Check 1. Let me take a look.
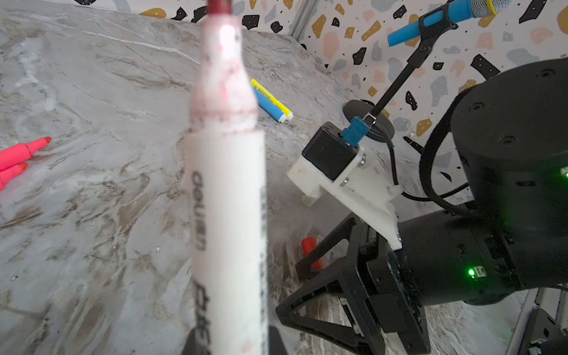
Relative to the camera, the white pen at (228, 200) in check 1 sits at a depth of 5 centimeters.
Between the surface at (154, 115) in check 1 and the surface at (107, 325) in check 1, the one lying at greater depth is the surface at (154, 115) in check 1.
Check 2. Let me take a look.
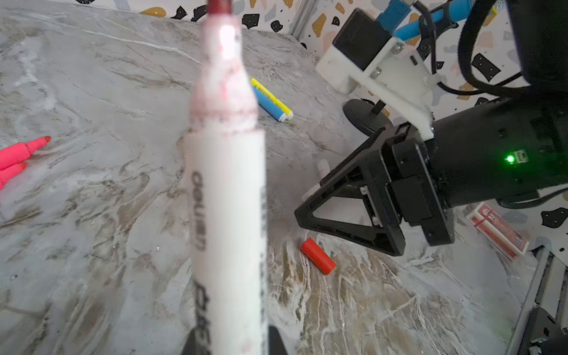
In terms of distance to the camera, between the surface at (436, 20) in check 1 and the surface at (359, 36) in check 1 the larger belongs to the surface at (359, 36) in check 1.
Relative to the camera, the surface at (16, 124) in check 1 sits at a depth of 25 centimeters.
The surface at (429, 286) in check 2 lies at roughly 40 centimeters from the camera.
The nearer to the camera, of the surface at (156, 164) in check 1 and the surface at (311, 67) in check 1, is the surface at (156, 164) in check 1.
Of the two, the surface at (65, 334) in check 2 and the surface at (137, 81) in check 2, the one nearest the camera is the surface at (65, 334) in check 2.
